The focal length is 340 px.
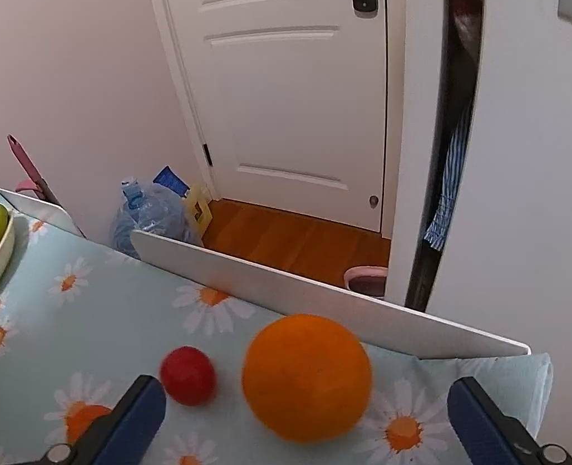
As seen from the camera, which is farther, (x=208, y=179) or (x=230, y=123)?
(x=208, y=179)

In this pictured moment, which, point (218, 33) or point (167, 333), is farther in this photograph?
point (218, 33)

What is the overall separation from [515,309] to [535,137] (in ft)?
0.445

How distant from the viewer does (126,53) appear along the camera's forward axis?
979 millimetres

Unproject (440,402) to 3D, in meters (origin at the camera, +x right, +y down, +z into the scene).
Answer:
(0.078, 0.083, 0.143)

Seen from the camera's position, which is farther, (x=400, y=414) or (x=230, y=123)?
(x=230, y=123)

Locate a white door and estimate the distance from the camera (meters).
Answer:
[292, 72], 1.005 meters

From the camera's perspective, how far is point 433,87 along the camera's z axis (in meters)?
0.147

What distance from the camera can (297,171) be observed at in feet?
4.219

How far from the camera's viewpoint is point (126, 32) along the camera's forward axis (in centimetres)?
94.5

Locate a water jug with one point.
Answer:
(148, 219)

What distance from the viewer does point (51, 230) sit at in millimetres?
323

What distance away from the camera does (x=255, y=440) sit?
15.0 cm

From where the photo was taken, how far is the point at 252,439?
0.494 feet

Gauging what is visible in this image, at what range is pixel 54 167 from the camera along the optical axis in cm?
87.3

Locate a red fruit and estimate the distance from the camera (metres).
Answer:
[188, 376], 0.158 metres

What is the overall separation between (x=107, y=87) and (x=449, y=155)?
3.632ft

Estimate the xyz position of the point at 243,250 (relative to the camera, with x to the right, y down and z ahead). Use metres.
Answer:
(-0.167, 0.069, 1.350)

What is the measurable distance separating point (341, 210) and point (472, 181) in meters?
1.162

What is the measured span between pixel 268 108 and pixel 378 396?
3.688ft
